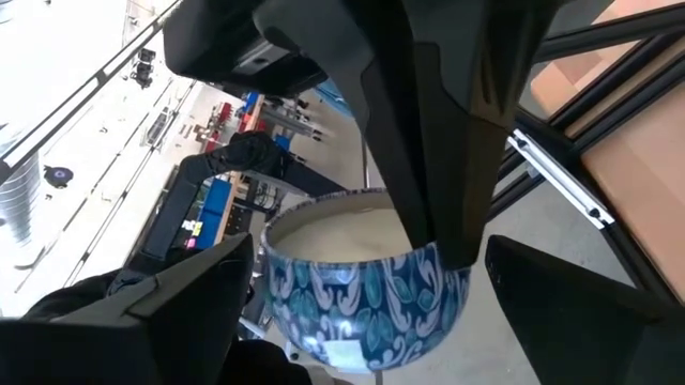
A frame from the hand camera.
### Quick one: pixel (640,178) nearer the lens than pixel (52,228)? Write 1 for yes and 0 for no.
1

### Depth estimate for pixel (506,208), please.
21.6 inches

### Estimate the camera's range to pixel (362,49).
3.3 inches

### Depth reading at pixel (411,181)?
3.3 inches

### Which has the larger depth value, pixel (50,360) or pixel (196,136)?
pixel (196,136)

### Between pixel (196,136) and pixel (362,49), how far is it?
190.7 inches

